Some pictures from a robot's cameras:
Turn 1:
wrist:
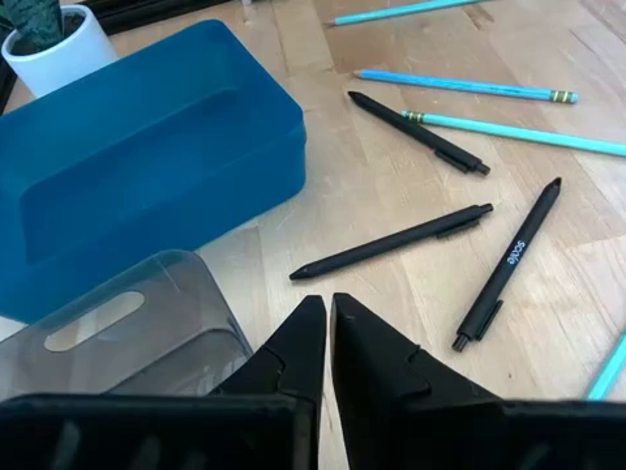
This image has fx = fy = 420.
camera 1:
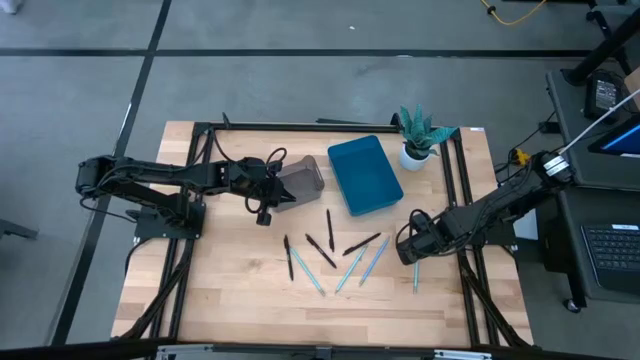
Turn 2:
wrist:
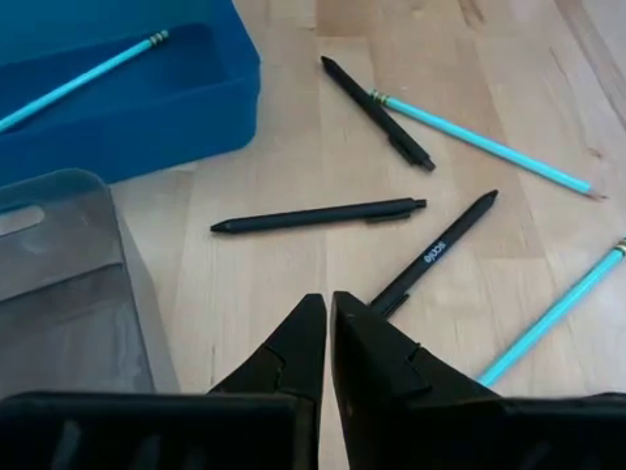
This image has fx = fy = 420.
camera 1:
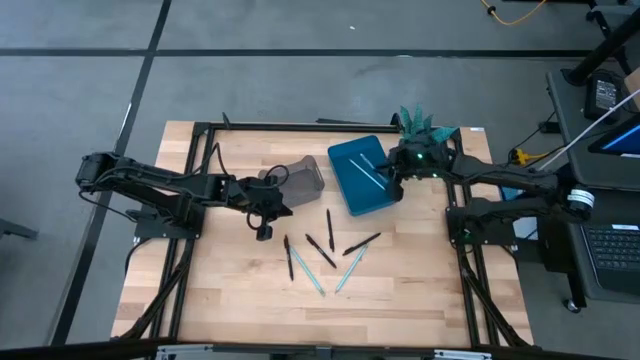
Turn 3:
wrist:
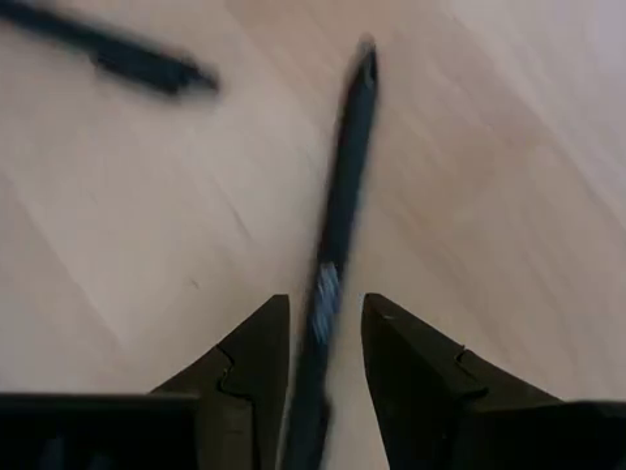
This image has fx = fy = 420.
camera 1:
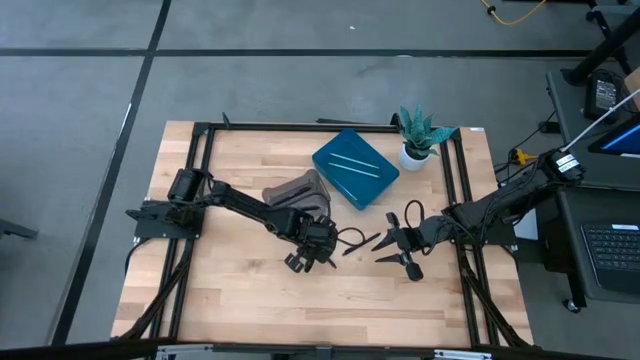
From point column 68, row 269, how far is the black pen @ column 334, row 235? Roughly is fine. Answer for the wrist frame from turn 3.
That's roughly 9 centimeters.

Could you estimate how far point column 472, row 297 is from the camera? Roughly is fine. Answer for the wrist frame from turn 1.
Estimated at 26 centimeters.

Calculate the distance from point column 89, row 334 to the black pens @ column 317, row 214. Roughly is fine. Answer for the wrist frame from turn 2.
Roughly 16 centimeters.

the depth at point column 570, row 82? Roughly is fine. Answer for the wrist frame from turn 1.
Looks like 36 centimeters.

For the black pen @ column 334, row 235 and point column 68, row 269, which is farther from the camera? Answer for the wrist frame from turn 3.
It's point column 68, row 269.

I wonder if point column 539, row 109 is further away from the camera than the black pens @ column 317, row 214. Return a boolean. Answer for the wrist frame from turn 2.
true

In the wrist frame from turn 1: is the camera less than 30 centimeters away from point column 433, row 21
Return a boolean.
false

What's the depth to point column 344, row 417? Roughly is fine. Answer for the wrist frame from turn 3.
Roughly 13 centimeters from the viewpoint.

